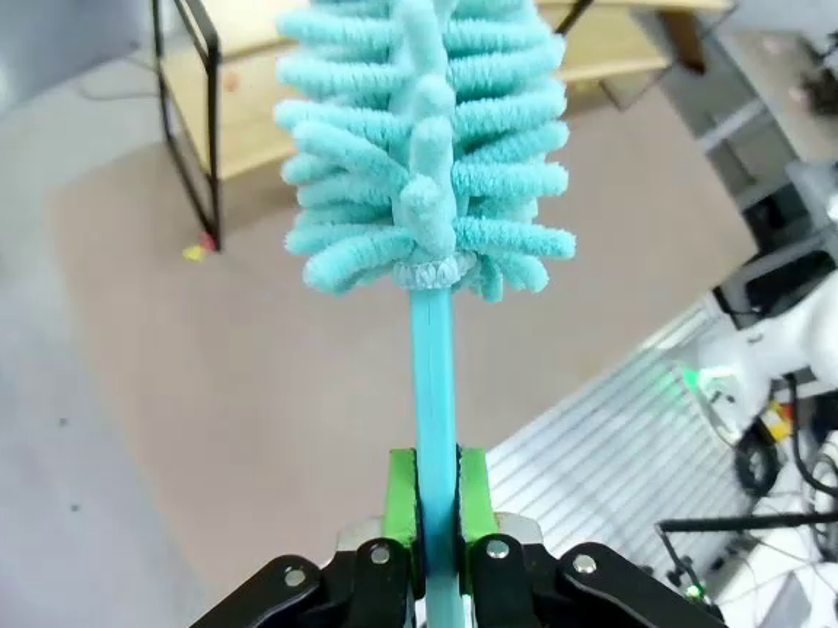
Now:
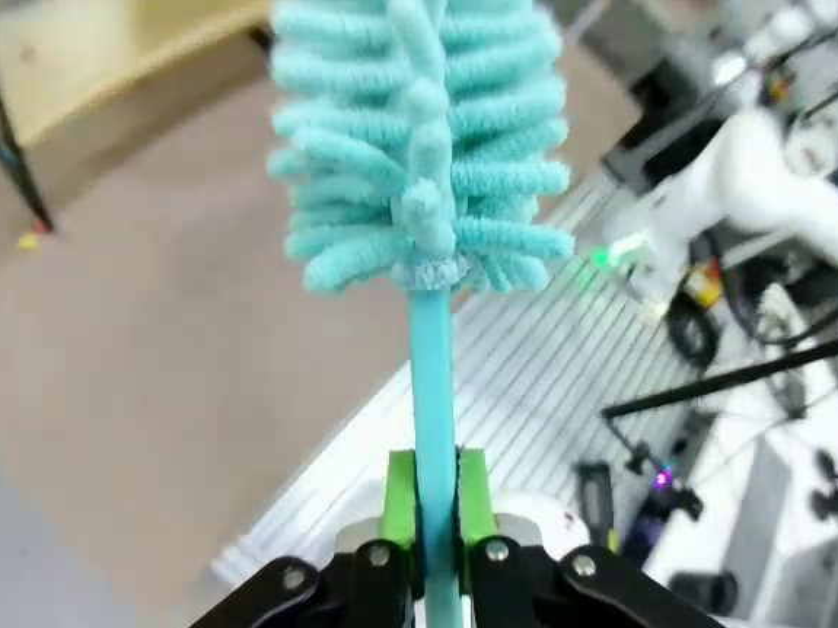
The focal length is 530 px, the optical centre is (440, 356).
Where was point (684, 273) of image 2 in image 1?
[761, 407]
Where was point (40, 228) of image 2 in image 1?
[207, 244]
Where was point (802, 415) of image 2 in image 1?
[834, 560]
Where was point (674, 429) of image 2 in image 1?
[716, 549]
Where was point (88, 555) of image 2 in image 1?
[189, 544]
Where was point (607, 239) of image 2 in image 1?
[700, 364]
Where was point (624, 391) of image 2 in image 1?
[682, 507]
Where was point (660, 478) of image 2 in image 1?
[694, 591]
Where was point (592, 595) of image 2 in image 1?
on the gripper
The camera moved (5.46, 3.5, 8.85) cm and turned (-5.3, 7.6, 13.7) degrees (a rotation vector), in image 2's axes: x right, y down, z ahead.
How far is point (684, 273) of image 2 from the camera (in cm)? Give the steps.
Same point in image 1: (761, 407)
Lens distortion: too large to triangulate
Estimated depth ≈ 100.4 cm
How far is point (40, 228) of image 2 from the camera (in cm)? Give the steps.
Same point in image 1: (207, 244)
Lens distortion: too large to triangulate
Estimated depth ≈ 47.2 cm
